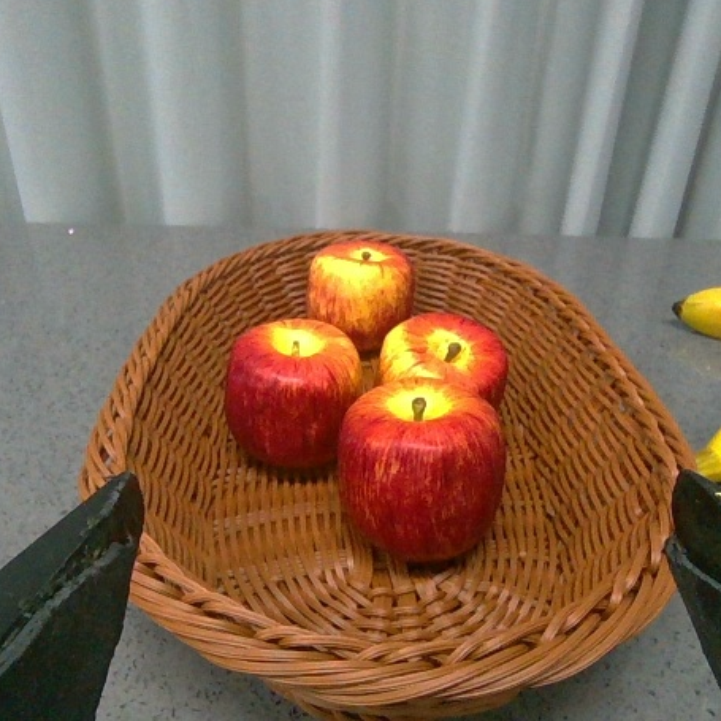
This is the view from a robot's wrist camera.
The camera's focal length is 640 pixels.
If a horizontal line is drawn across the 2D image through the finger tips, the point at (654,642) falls below it.
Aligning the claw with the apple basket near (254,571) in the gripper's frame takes 4 cm left and 14 cm down.
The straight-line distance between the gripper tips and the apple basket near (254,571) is 18 cm.
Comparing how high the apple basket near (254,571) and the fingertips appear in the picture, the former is lower.
